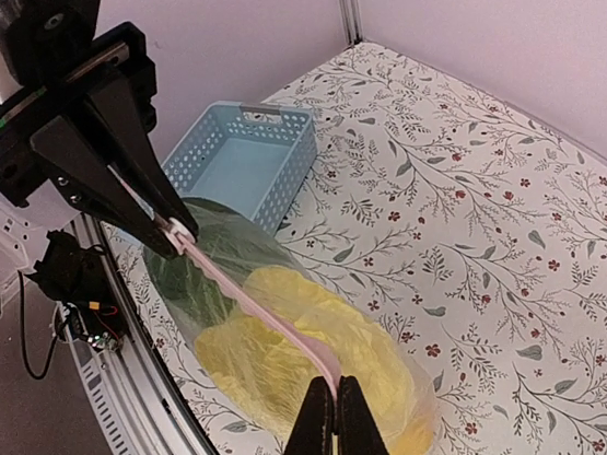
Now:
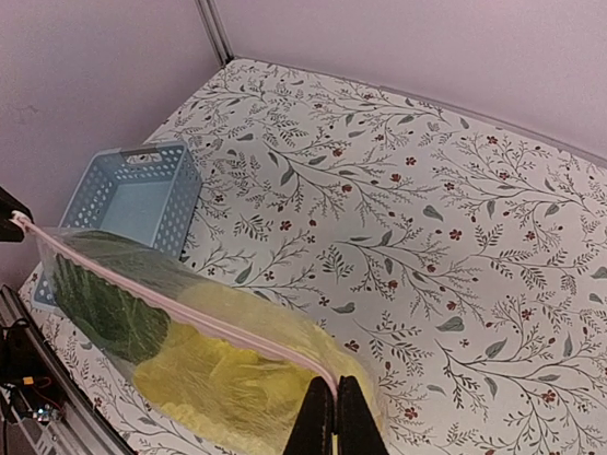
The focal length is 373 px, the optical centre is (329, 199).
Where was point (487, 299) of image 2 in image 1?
[568, 335]
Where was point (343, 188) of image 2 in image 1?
[457, 194]
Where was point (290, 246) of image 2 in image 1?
[395, 238]
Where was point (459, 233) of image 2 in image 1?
[557, 265]
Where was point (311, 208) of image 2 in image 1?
[422, 205]
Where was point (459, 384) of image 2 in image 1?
[523, 411]
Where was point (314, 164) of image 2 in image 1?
[432, 163]
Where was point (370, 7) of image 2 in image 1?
[513, 21]
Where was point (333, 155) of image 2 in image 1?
[451, 159]
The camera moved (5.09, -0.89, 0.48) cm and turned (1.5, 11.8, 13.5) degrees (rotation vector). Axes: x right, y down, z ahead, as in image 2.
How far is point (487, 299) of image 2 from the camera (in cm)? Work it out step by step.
Match in image 1: (568, 335)
Lens distortion: too large to triangulate
Estimated depth ≈ 41.9 cm
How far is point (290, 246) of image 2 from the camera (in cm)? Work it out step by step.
Match in image 1: (395, 238)
Lens distortion: small
Without the rotation = (395, 238) rotated by (-1.5, -11.8, -13.5) degrees = (327, 240)
Disparity in x = 327 - 290 = 37 px
Pixels from centre = 327 - 329 = -2 px
Depth = (focal length × move right - pixels from centre × move ahead) / disparity = (373 × 5.09 - (-2) × 0.48) / 37 = (1898.57 - (-0.96)) / 37 = 1899.53 / 37 = 51.3 cm
